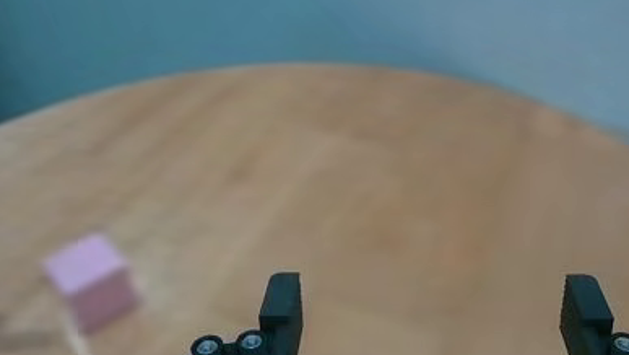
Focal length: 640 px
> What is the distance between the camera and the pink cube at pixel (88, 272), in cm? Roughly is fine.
31 centimeters
